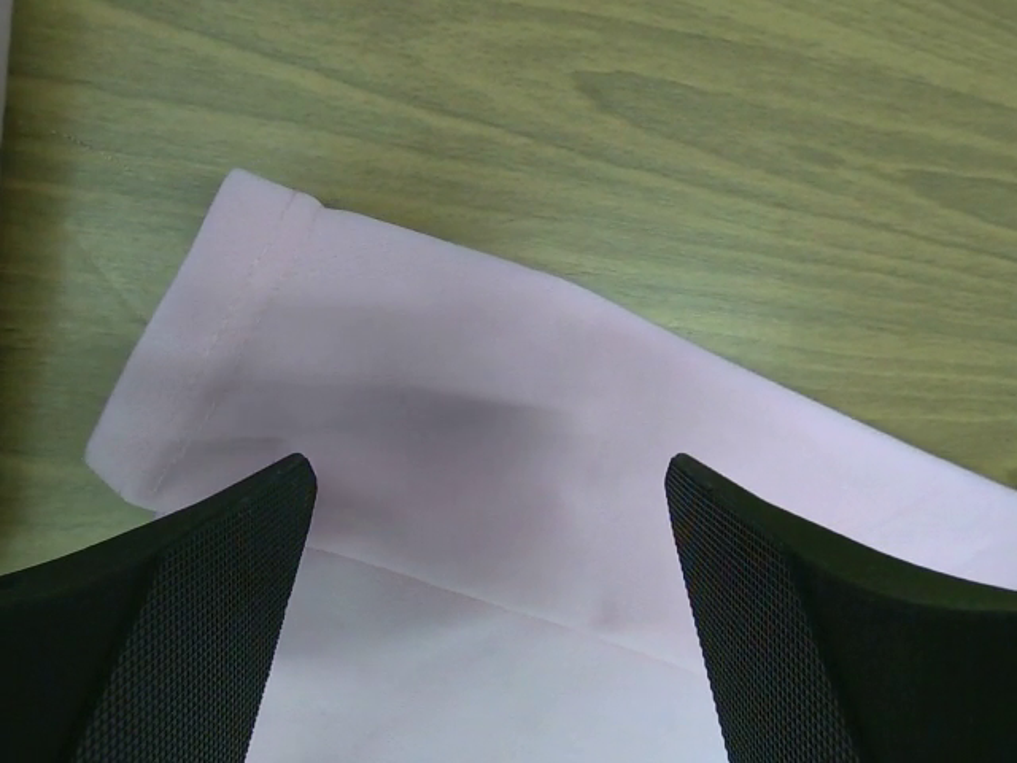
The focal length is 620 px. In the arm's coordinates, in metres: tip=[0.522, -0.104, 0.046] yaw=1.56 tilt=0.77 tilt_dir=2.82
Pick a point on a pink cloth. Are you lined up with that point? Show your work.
Pink cloth: at (488, 420)
Going straight down, the gripper lands at: (463, 443)
Offset right in the image ≈ 0.007 m
Offset up in the image ≈ 0.006 m
Image right, in the arm's axes = (cos(yaw), sin(yaw)) = (cos(1.56), sin(1.56)) = (0.011, 1.000)
Image up, in the arm's axes = (-sin(yaw), cos(yaw)) = (-1.000, 0.011)
Move = offset right * image right + offset up * image up = 0.007 * (0.011, 1.000) + 0.006 * (-1.000, 0.011) = (-0.006, 0.007) m
New position = tip + move = (0.522, -0.104) + (-0.006, 0.007) = (0.516, -0.097) m
Length of the move = sqrt((-0.006)^2 + 0.007^2) = 0.009 m
Lined up (within 0.02 m)? 0.009 < 0.02, so yes
